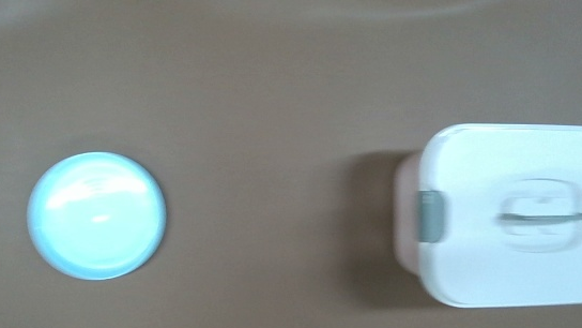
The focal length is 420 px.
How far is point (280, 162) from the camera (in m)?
0.650
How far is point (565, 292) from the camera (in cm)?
55.3
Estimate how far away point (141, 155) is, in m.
0.623
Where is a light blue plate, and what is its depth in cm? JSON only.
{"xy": [95, 219], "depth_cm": 61.1}
